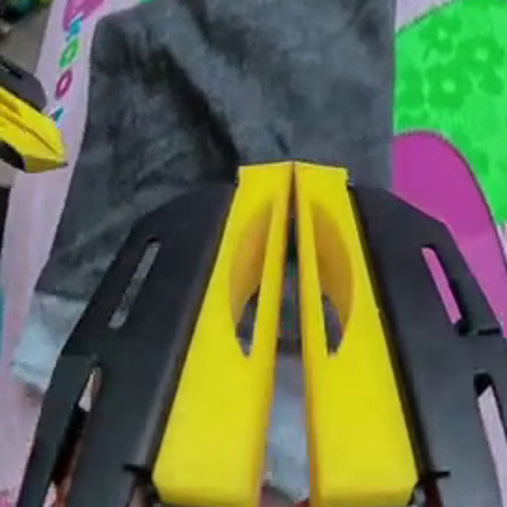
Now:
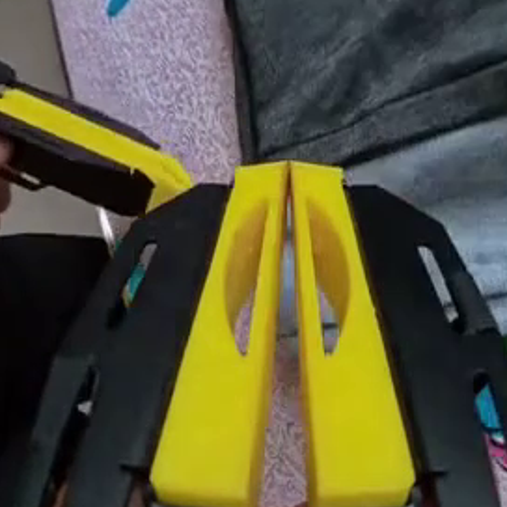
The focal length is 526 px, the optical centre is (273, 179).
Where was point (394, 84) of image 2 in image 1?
[93, 264]
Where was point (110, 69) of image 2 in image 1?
[32, 182]
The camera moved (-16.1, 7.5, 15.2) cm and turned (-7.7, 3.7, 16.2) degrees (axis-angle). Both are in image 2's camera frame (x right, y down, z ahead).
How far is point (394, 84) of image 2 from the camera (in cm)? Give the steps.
Match in image 1: (93, 264)
Lens distortion: too large to triangulate
Estimated depth: about 16.9 cm
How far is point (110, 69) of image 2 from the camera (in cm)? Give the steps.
Match in image 1: (32, 182)
Lens distortion: too large to triangulate
Estimated depth: about 30.9 cm
